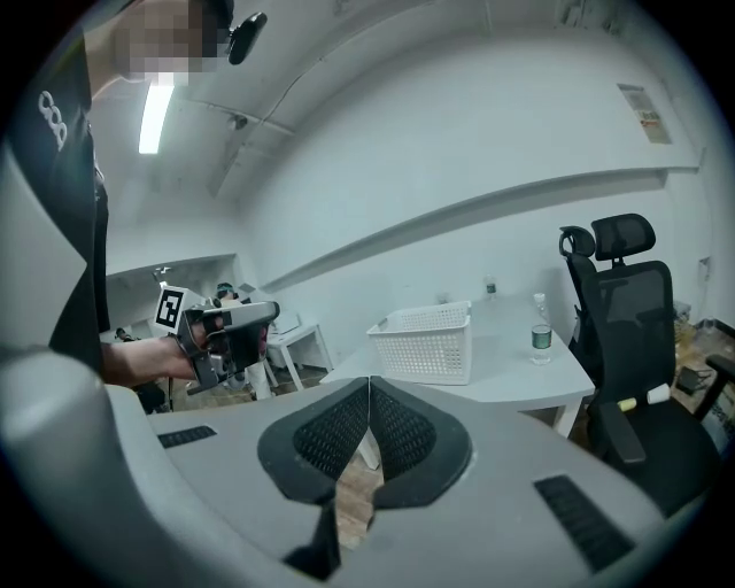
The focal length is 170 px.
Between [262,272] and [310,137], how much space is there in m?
1.914

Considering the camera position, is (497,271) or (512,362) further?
(497,271)

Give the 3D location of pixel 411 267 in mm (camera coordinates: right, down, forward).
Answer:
(370, -222, 1436)

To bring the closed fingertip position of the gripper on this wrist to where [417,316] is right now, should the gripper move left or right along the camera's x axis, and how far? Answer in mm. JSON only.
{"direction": "right", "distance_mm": 233}

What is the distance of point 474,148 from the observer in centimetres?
85.8

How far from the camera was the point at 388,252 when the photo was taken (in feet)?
4.948

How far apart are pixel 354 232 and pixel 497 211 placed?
1.142 m

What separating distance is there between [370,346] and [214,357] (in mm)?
907

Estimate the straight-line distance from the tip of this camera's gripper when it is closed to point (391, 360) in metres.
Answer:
0.551

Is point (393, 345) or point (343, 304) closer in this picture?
point (393, 345)

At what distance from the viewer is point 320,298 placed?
2.051m

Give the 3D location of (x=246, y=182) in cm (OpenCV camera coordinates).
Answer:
(-187.4, -171.9, 209.6)

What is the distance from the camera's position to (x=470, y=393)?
17.57 inches

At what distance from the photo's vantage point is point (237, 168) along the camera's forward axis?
1729 mm

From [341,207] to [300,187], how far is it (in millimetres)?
652

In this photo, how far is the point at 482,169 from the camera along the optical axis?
2.870 feet

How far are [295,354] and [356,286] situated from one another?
5.746 ft

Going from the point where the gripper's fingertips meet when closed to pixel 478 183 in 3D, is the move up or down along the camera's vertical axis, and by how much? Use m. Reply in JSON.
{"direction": "up", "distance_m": 0.774}

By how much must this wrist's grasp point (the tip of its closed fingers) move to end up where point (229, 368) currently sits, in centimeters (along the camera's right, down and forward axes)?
(-20.4, 6.1, 10.5)

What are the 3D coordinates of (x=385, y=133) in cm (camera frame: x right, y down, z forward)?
(14.2, -129.3, 111.6)

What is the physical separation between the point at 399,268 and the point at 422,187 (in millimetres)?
672

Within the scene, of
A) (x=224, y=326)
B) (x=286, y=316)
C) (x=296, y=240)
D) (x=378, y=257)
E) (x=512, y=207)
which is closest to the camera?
(x=224, y=326)

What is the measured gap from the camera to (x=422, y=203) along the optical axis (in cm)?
113.6

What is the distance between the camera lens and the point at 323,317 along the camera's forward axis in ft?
6.918

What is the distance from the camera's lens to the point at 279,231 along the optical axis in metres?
1.970

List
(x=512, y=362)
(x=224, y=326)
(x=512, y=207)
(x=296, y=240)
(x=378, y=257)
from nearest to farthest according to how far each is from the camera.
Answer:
(x=224, y=326)
(x=512, y=362)
(x=512, y=207)
(x=378, y=257)
(x=296, y=240)

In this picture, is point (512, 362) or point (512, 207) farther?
point (512, 207)
